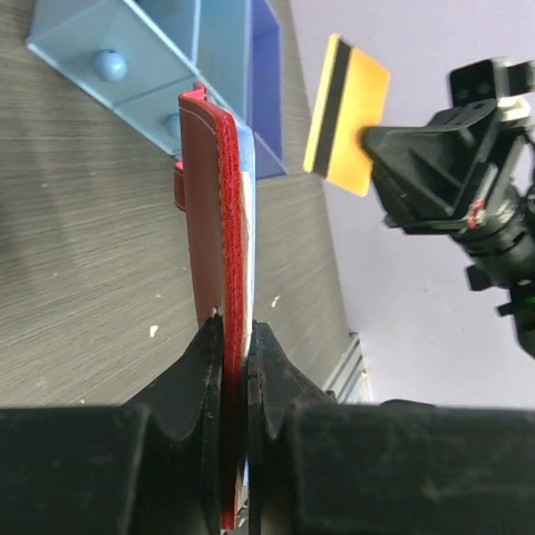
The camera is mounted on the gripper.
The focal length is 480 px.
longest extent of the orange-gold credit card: 3.3in
